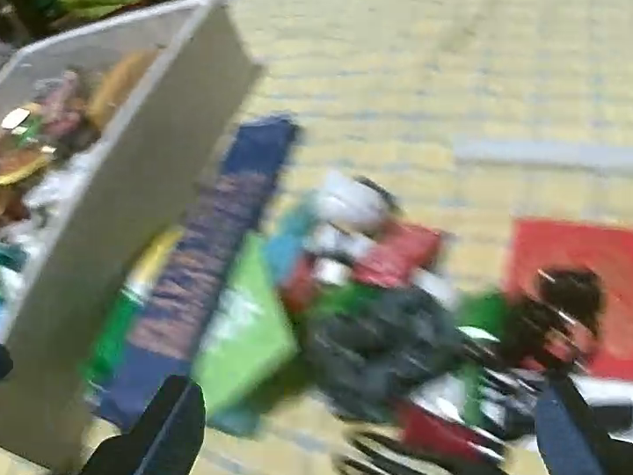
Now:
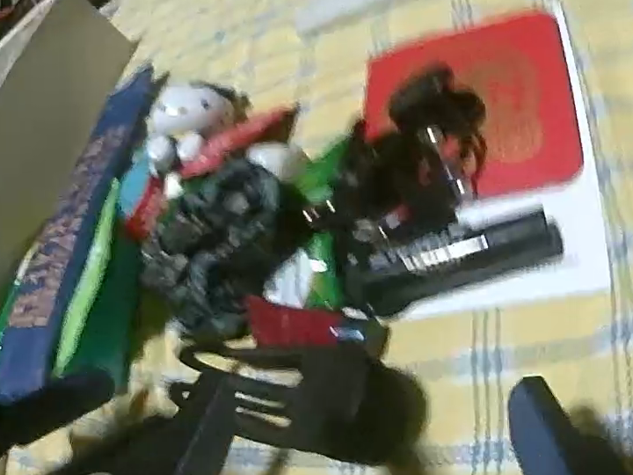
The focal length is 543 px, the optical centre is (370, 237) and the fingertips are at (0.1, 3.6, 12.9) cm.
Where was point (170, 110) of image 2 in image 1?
[344, 202]
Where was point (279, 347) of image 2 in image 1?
[433, 451]
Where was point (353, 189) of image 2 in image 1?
[511, 347]
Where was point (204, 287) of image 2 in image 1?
[383, 391]
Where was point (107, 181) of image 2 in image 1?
[245, 231]
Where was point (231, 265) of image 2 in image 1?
[406, 378]
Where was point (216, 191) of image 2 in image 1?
[398, 310]
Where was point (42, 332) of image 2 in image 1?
[175, 364]
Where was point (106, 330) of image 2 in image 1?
[252, 383]
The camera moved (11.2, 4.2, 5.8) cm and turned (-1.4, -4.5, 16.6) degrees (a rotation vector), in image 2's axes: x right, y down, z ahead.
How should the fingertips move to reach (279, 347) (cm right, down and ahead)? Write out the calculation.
Same point in image 1: (433, 451)
Lens distortion: large, but it has little effect on this depth
With the camera's turn undone = (433, 451) rotated by (1.4, 4.5, -16.6) degrees = (533, 406)
Shift in x = 533 - 279 = 254 px
Pixels from centre = 533 - 370 = 163 px
Depth = (focal length * move right - pixels from centre * move ahead) / shift = (543 * 11.2 - 163 * 5.8) / 254 = (6081.6 - 945.4) / 254 = 5136.2 / 254 = 20.2 cm
Right of the camera ≈ -3.5 cm
Down from the camera ≈ 4.2 cm
Offset = (right, down, depth) - fingertips = (-3.5, 4.2, 20.2) - (0.1, 3.6, 12.9) = (-3.6, 0.6, 7.3) cm
Is that point where the fingertips would close? no
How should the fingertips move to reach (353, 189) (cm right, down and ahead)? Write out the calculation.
Same point in image 1: (511, 347)
Lens distortion: small
With the camera's turn undone = (511, 347) rotated by (1.4, 4.5, -16.6) degrees = (581, 284)
Shift in x = 581 - 353 = 228 px
Pixels from centre = 581 - 370 = 211 px
Depth = (focal length * move right - pixels from centre * move ahead) / shift = (543 * 11.2 - 211 * 5.8) / 228 = (6081.6 - 1223.8) / 228 = 4857.8 / 228 = 21.3 cm
Right of the camera = (x - centre x) * depth / focal length = (353 - 370) * 21.3 / 543 = -0.7 cm
Down from the camera = (y - centre y) * depth / focal length = (189 - 237) * 21.3 / 543 = -1.9 cm
Offset = (right, down, depth) - fingertips = (-0.7, -1.9, 21.3) - (0.1, 3.6, 12.9) = (-0.8, -5.5, 8.4) cm
Is that point where the fingertips would close? no
